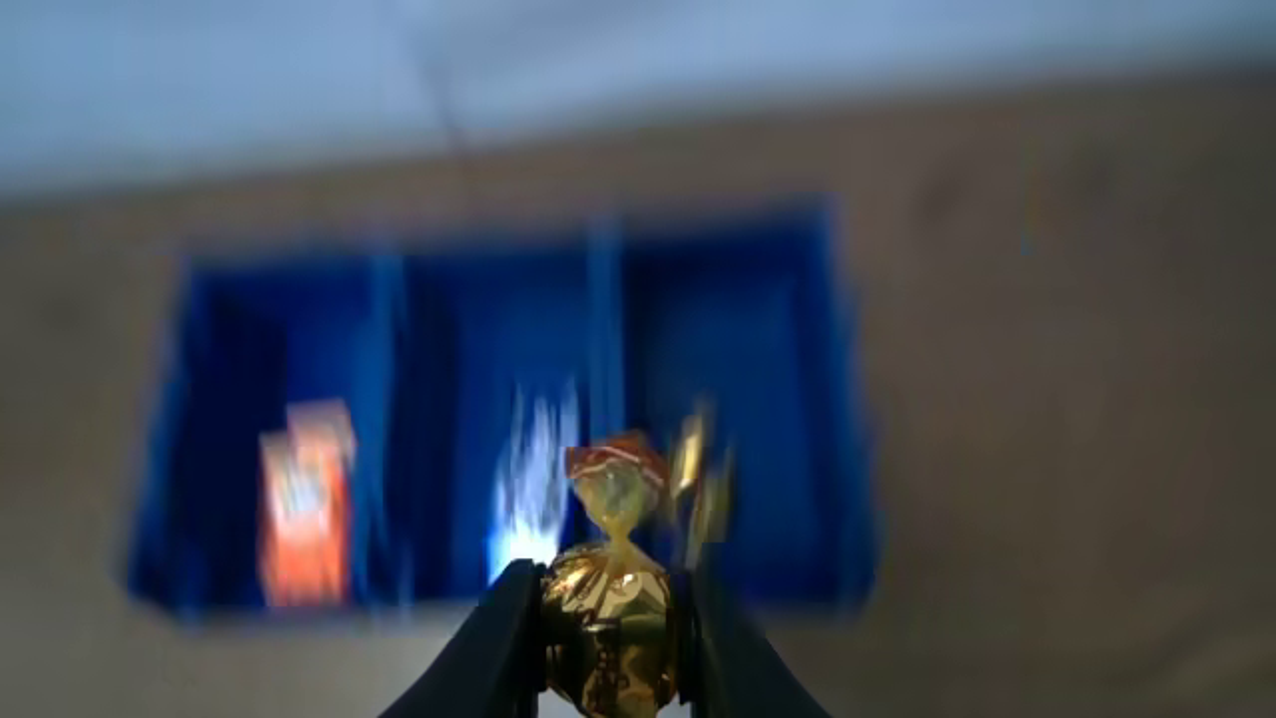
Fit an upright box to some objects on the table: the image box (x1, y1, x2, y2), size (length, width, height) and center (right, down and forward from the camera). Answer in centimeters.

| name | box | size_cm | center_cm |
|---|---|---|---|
| blue compartment tray | [128, 205, 875, 616] | [28.8, 15.8, 9.0] | [-5.4, 3.2, 30.4] |

